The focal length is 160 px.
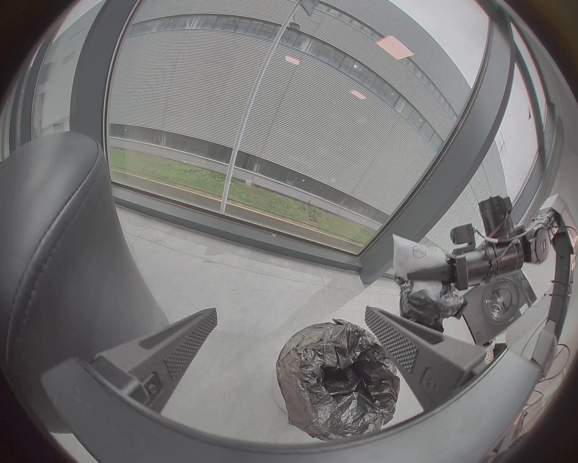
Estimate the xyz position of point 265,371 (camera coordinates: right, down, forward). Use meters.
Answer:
(-0.065, 0.380, 0.339)

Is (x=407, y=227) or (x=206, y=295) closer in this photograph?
(x=206, y=295)

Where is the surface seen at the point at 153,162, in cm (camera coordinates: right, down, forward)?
(-52.5, -27.3, 45.4)

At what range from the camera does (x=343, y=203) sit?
0.63m

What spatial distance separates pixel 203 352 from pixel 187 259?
0.31 metres

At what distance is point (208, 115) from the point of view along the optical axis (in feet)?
1.27

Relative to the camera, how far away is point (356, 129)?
0.44 metres

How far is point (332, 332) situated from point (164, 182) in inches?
29.66

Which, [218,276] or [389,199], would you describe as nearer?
[218,276]

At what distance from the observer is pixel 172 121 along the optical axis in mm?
375

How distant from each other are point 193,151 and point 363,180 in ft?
2.10

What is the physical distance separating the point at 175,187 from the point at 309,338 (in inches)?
27.07

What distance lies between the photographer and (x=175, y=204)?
0.57m

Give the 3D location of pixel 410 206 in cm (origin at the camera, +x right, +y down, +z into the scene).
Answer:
(55.6, -11.8, 60.1)

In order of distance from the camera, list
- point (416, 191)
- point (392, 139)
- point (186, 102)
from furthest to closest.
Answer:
point (416, 191) > point (392, 139) > point (186, 102)

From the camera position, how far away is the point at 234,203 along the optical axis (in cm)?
60.8

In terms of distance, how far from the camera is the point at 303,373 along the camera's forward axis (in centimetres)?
18.7

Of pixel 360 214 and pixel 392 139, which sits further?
pixel 360 214

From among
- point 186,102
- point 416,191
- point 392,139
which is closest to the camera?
point 186,102

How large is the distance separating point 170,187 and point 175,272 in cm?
35.0

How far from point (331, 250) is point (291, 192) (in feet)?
1.26

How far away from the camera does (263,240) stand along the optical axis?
2.130ft

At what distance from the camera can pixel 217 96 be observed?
13.95 inches
